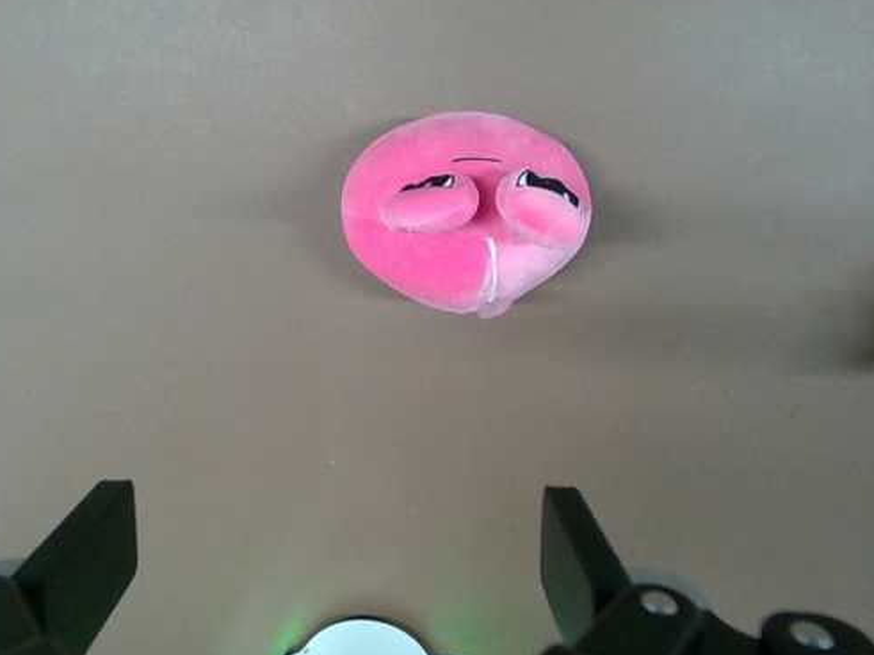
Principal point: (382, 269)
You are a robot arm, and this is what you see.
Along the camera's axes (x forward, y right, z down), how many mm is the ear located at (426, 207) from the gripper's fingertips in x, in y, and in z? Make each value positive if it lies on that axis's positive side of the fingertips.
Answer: (254, 37, -100)
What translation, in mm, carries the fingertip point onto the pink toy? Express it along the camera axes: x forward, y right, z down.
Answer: (253, 61, -100)
